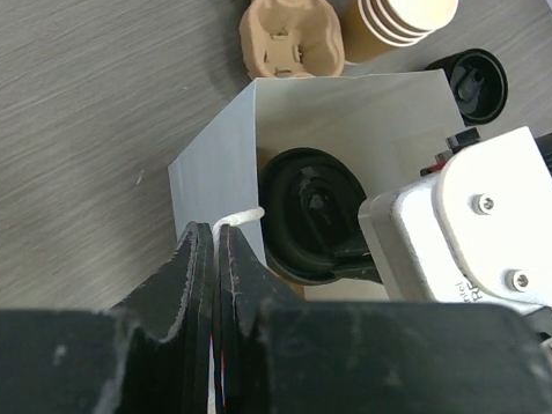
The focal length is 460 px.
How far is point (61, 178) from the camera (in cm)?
43.9
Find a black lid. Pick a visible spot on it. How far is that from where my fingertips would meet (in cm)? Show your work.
Where the fingertips would meet: pixel (214, 231), depth ~ 14.9 cm
Black lid: pixel (311, 197), depth ~ 28.0 cm
Forward = object depth - fingertip depth = 28.0 - 14.9 = 13.1 cm
Right of the fingertips ~ 5.7 cm
Down from the fingertips ~ -0.5 cm
Distance = sqrt(forward**2 + right**2 + down**2) = sqrt(13.1**2 + 5.7**2 + (-0.5)**2) = 14.3 cm
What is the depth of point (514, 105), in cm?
63.0
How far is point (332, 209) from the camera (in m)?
0.281
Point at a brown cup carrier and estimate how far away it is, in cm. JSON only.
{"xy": [288, 29], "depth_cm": 50.4}
